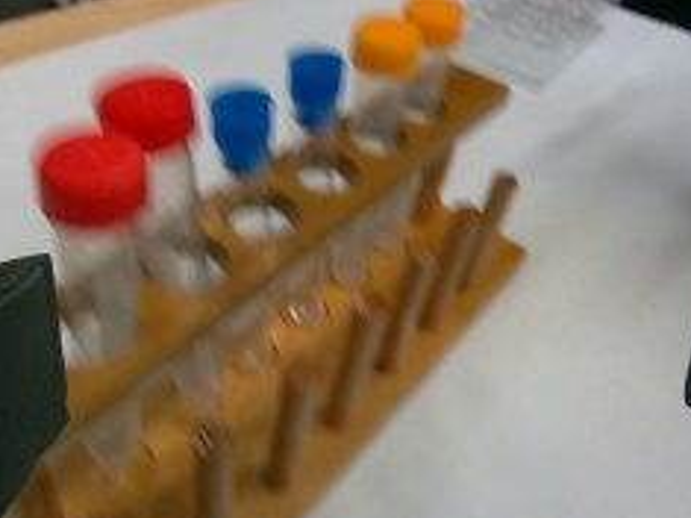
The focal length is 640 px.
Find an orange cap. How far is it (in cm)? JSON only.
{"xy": [386, 36], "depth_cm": 18.9}
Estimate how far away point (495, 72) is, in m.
0.460
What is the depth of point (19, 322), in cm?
7.6
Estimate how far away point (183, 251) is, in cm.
15.3
